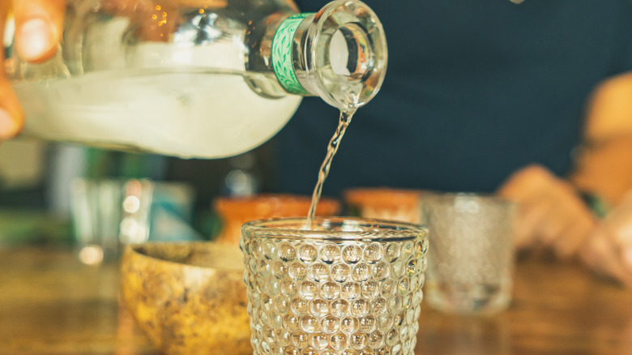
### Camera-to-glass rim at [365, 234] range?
33.2 cm

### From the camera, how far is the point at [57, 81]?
48.6 cm

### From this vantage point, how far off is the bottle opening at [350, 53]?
39.9 cm

